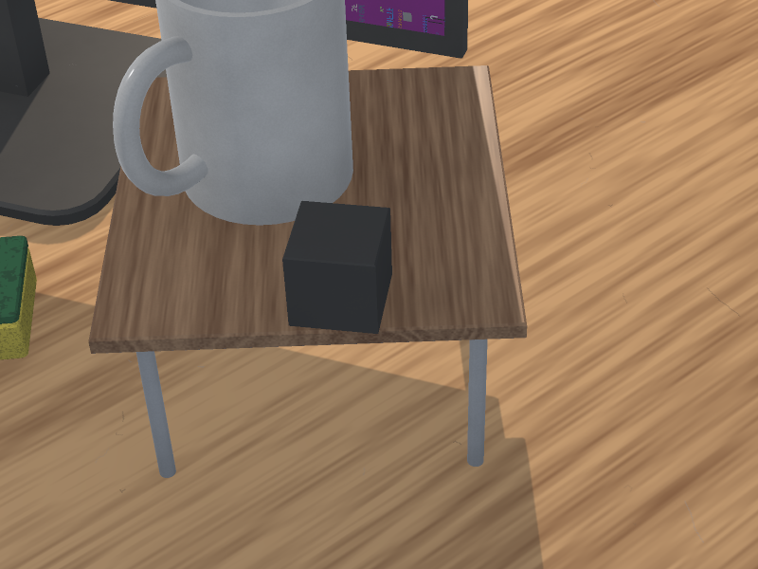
Quick one: depth of point (135, 241) in mm?
Measured from the camera, point (135, 241) is 577 mm away.

How far back from the lens is the mug near (245, 106) in mm?
In camera coordinates, the mug near (245, 106) has a depth of 545 mm.

between point (181, 42) and point (99, 101) which is further from camera
Comparing how far point (181, 42) and point (99, 101) are from the camera, the farther is point (99, 101).

What depth does the camera see the cube near (338, 266) at in mm?
As far as I can tell, the cube near (338, 266) is 513 mm from the camera.

Determine the distance from the cube near (338, 266) to the mug near (245, 106). (in mm)
A string stretched from the cube near (338, 266) to the mug near (245, 106) would measure 78 mm.

